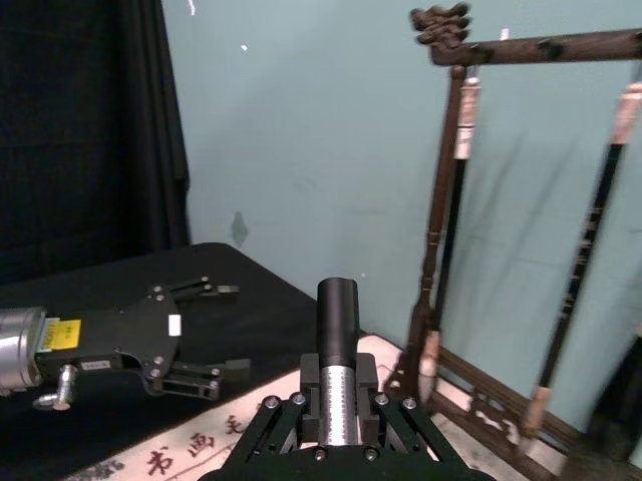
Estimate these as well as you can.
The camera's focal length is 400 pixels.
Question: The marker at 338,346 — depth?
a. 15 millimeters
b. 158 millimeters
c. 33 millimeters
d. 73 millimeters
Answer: b

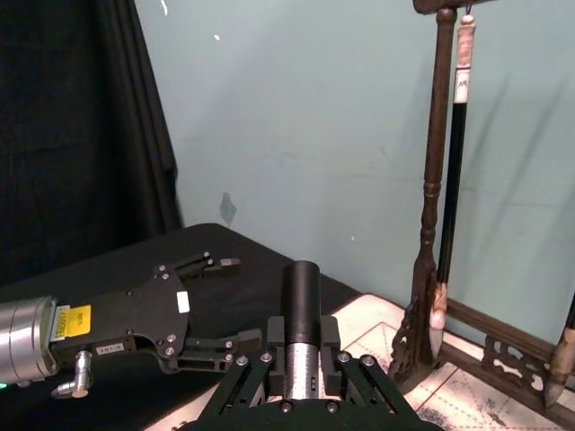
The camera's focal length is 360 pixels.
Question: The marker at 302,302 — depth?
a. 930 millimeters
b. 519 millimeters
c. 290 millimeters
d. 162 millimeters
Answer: d

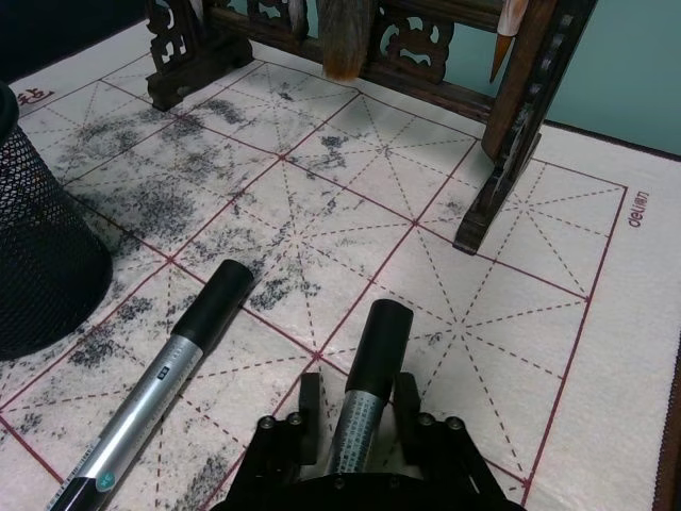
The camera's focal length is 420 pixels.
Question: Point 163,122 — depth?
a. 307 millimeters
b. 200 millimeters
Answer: a

